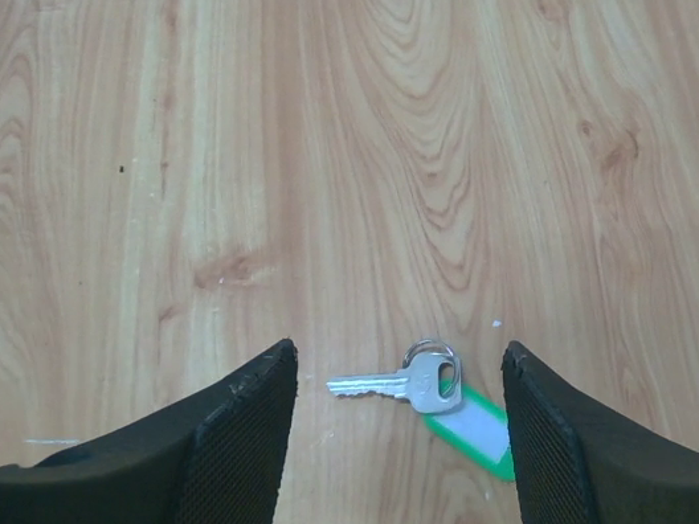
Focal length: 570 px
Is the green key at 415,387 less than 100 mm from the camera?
Nope
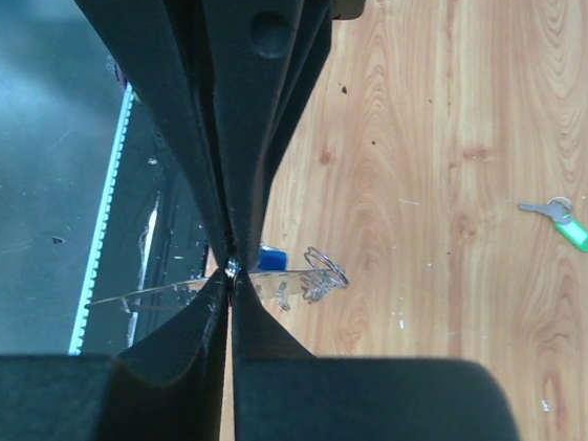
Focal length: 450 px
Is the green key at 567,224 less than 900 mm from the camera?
Yep
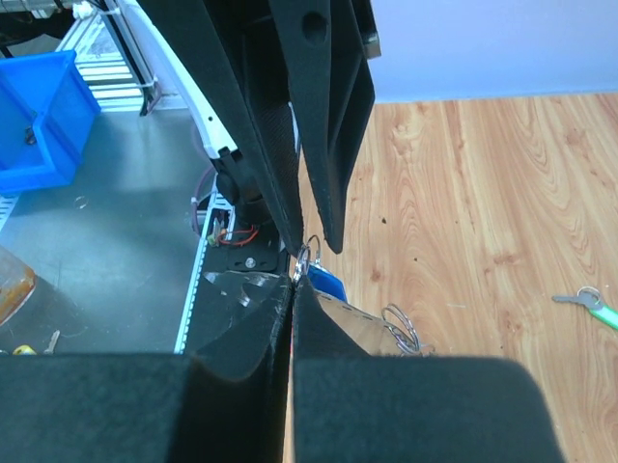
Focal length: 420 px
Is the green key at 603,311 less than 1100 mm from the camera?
Yep
